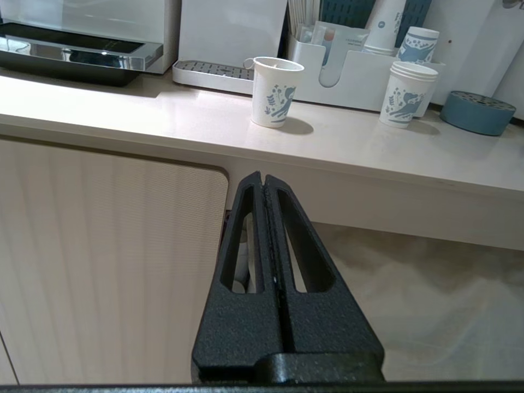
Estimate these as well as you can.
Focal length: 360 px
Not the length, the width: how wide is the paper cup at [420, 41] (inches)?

roughly 2.2 in

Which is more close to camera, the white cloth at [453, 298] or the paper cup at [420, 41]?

I'd say the paper cup.

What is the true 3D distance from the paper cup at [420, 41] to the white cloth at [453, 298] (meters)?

0.524 m

